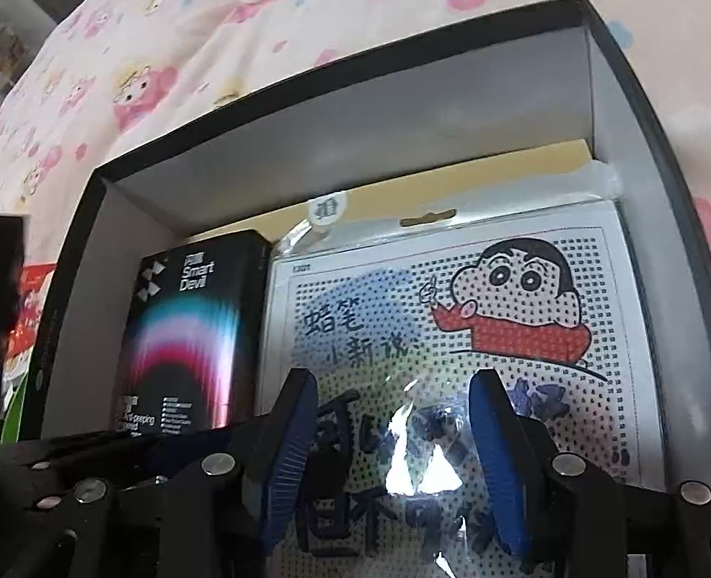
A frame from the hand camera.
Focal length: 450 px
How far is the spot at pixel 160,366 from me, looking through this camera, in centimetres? 23.7 cm
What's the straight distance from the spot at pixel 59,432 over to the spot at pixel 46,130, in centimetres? 64.1 cm
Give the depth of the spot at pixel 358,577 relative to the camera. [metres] 0.154 m
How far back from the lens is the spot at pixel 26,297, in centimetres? 40.1 cm
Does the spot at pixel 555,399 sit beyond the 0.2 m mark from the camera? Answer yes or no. no
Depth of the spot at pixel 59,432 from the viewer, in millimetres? 206 mm
